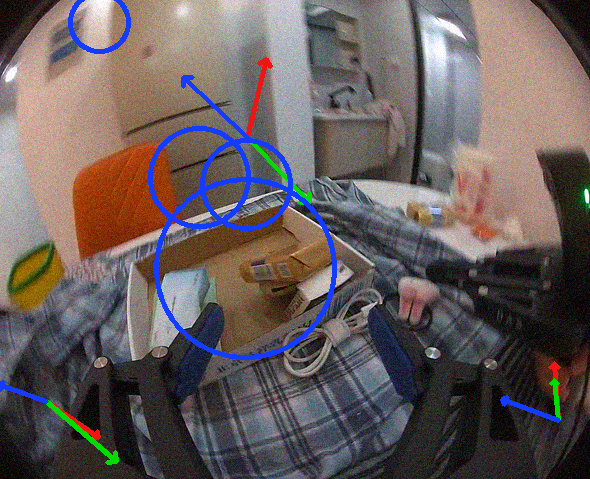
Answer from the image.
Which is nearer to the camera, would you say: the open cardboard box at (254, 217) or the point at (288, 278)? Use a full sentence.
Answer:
Of the open cardboard box at (254, 217) and the point at (288, 278), the lower depth value goes to the point at (288, 278).
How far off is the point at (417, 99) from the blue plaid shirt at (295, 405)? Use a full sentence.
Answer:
A straight line from the blue plaid shirt at (295, 405) to the point at (417, 99) would be 2.049 meters long.
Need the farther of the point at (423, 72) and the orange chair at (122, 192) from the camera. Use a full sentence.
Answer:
In this photo, of the point at (423, 72) and the orange chair at (122, 192), the more distant one is the point at (423, 72).
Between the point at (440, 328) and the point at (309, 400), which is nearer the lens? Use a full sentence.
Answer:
The point at (309, 400) and the point at (440, 328) differ in depth, and the closer of them is the point at (309, 400).
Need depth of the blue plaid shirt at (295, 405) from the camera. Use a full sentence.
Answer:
The distance between the lens and the blue plaid shirt at (295, 405) is 0.149 meters.
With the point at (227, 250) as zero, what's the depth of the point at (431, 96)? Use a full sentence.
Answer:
The point at (431, 96) sits deeper in the scene than the point at (227, 250), by 1.869 meters.
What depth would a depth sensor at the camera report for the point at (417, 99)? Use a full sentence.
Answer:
Relative to the camera, the point at (417, 99) sits at a depth of 1.351 meters.
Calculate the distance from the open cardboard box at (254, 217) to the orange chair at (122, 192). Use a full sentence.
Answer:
The distance from the open cardboard box at (254, 217) to the orange chair at (122, 192) is 0.353 meters.
